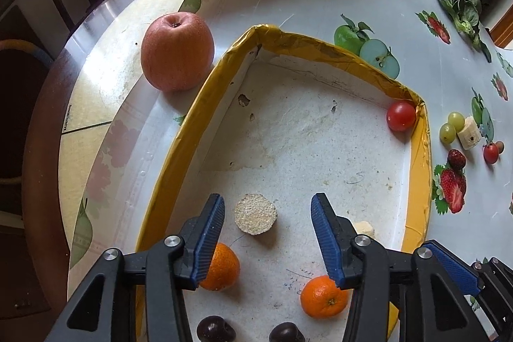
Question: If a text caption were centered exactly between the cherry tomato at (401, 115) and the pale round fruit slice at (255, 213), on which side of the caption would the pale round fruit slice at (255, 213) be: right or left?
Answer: Left

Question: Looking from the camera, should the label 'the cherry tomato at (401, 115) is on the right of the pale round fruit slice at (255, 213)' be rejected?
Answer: No

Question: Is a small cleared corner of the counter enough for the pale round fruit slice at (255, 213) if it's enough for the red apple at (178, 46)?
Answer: Yes

